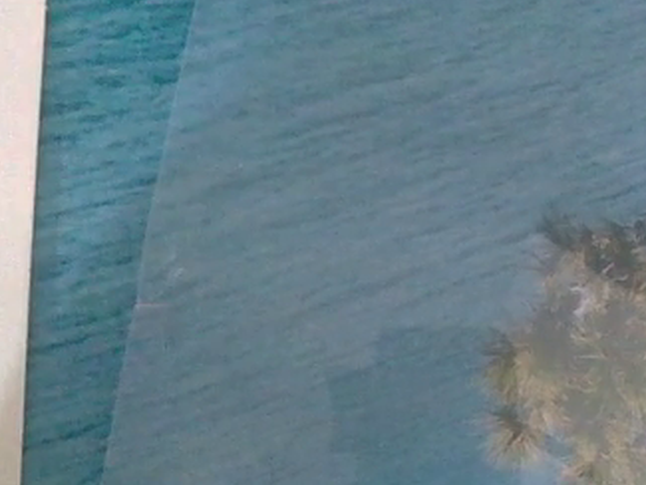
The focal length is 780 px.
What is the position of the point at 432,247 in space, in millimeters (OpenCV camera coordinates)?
(16, 1, 117)

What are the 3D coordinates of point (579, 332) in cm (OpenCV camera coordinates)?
(4.1, 1.4, 12.1)

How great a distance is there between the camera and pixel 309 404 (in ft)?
0.358

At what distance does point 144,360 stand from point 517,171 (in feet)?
0.204

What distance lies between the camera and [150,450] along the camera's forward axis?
0.102 metres

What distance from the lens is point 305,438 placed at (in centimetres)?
10.8

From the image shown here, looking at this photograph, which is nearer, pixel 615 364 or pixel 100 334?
pixel 100 334

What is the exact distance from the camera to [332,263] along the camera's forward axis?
0.112 meters

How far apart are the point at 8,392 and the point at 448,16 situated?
0.081m

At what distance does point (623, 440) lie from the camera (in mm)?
121

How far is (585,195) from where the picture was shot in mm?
124

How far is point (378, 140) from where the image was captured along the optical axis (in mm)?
117

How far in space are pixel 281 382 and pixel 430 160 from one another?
40 millimetres

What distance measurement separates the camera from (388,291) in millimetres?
114

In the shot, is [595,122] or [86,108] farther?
[595,122]

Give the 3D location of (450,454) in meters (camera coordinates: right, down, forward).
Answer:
(0.019, 0.032, 0.113)

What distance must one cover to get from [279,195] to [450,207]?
0.085 ft

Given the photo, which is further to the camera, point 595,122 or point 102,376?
point 595,122

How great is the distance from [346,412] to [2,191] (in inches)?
2.04

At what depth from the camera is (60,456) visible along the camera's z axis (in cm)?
9.8
